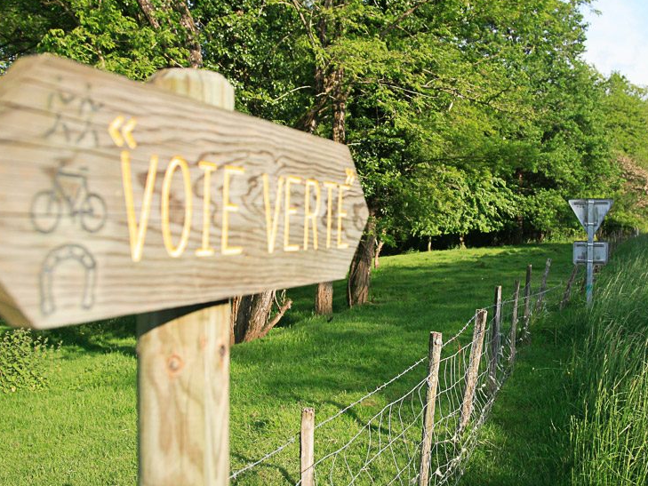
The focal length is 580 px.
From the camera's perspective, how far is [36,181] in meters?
0.92

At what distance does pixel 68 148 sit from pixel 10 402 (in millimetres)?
9427

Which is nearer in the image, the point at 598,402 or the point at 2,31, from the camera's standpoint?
the point at 598,402

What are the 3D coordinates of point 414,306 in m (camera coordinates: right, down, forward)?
(2.25, 1.53, 14.06)

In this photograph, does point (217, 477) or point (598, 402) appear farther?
point (598, 402)

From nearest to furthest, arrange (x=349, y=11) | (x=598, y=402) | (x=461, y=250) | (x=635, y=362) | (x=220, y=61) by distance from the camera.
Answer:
1. (x=598, y=402)
2. (x=635, y=362)
3. (x=349, y=11)
4. (x=220, y=61)
5. (x=461, y=250)

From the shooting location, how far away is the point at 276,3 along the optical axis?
9178 mm

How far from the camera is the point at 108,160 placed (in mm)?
1019

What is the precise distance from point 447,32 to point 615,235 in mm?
20867

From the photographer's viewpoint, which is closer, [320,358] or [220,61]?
[320,358]

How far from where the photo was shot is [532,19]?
1238 centimetres

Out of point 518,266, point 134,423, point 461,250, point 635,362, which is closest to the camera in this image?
point 635,362

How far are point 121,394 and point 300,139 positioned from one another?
824cm

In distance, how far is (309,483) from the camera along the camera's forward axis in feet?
9.10

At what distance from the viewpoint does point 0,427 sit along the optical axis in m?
7.93

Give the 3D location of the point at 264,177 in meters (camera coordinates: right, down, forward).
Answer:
(-0.14, -0.16, 1.38)

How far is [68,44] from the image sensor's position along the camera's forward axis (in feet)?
25.2

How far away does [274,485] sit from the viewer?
5024 millimetres

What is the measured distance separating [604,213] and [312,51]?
20.3ft

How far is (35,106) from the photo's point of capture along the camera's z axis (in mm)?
923

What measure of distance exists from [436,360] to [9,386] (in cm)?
804

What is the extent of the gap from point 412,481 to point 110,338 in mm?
11080

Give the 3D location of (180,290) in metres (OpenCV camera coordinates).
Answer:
(-0.27, 0.09, 1.15)
